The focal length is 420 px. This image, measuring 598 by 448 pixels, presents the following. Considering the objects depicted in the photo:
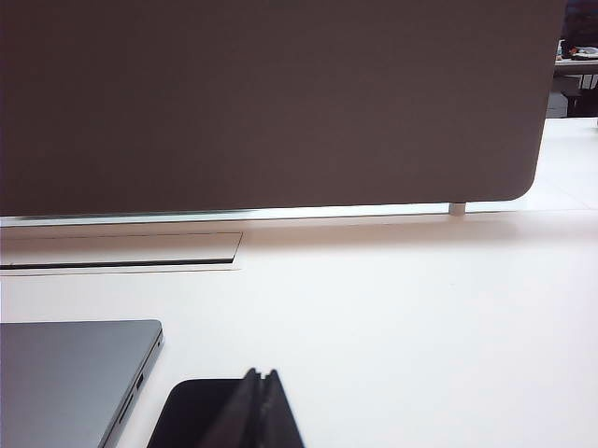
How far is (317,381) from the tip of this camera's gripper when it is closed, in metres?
0.26

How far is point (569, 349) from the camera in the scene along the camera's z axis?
1.187ft

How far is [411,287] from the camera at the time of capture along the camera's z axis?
1.523 feet

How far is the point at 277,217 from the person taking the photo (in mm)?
669

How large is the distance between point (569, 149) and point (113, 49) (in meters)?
0.97

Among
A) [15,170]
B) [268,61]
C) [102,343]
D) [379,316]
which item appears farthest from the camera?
[15,170]

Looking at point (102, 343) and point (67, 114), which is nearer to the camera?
point (102, 343)

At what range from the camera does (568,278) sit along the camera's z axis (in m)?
0.47

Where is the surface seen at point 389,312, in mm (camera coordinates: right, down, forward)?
(84, 89, 423)

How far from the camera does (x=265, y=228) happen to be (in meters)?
0.63

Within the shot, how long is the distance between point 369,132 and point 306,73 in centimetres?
11.5

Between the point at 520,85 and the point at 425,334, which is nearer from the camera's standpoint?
the point at 425,334

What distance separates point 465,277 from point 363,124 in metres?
0.24

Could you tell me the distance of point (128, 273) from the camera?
1.685 ft

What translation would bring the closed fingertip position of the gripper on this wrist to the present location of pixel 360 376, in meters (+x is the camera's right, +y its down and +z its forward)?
(0.054, 0.086, 0.246)

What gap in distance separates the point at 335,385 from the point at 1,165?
0.57 m

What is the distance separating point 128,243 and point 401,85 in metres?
0.43

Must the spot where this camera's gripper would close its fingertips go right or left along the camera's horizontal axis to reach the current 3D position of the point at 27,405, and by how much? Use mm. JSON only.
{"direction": "left", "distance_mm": 188}

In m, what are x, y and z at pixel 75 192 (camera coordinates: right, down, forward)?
(-0.337, -0.044, 0.629)

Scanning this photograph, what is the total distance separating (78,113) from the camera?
1.881 ft

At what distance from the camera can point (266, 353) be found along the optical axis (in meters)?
0.37

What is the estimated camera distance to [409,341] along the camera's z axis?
1.247 ft

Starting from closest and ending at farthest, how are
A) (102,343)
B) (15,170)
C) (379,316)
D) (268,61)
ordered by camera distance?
(102,343) < (379,316) < (268,61) < (15,170)

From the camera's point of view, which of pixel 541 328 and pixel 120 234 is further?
pixel 120 234

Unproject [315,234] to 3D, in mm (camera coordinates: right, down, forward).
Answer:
(16, 17, 600)

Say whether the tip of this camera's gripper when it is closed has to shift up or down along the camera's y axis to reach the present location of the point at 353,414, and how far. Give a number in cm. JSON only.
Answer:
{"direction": "down", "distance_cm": 10.1}

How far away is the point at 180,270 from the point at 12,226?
0.34m
